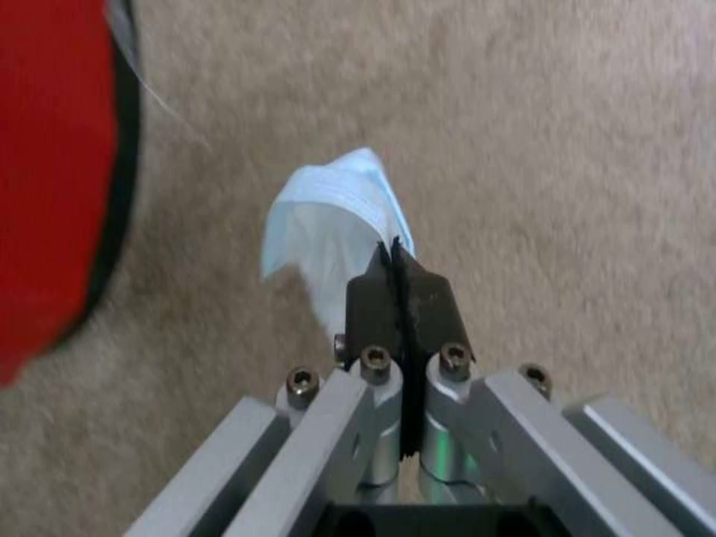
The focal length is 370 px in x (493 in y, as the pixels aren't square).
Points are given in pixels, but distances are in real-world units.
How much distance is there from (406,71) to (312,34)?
79 millimetres

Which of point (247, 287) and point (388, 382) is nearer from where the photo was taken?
point (388, 382)

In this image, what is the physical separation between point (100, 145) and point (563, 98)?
25.6 centimetres

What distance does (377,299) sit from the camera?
113mm

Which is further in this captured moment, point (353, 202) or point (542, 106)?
point (542, 106)

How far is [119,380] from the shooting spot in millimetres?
243

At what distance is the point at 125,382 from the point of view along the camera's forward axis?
242 millimetres

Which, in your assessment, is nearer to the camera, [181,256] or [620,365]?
[620,365]

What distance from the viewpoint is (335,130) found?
25.9 centimetres

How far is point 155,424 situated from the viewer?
9.13 inches

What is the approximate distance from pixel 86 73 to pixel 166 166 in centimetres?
16.3

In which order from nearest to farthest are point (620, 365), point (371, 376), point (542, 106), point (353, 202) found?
point (371, 376) → point (353, 202) → point (620, 365) → point (542, 106)

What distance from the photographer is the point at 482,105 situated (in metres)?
0.244

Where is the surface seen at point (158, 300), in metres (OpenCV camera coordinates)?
(-0.139, 0.016, 0.252)

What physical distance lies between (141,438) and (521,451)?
0.242 metres

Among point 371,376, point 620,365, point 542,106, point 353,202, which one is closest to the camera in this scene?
point 371,376

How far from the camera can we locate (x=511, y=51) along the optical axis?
24.9cm

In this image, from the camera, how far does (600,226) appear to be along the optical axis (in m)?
0.216

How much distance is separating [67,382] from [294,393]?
24.8 cm

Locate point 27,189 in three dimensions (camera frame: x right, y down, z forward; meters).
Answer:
(-0.103, -0.019, 0.113)

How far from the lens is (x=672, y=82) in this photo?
0.741ft

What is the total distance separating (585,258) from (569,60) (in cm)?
10.4

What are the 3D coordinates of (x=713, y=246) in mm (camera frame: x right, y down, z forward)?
(199, -10, 203)
